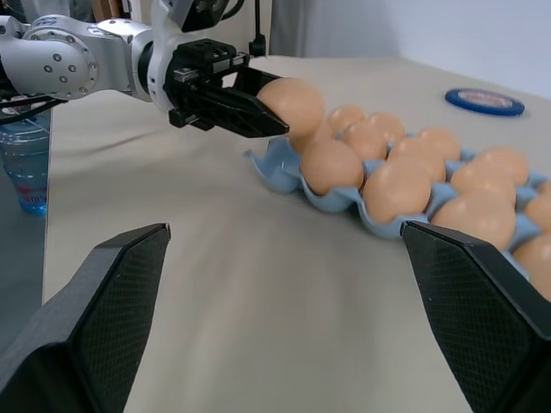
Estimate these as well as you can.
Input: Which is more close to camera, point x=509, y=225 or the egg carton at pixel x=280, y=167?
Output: point x=509, y=225
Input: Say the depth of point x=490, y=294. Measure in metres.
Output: 0.065 metres
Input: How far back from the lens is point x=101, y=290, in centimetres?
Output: 6.3 centimetres
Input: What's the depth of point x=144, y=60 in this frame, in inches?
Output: 11.0 inches
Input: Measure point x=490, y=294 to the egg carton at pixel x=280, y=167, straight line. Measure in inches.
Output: 8.8 inches
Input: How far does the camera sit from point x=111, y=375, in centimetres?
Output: 6.5 centimetres
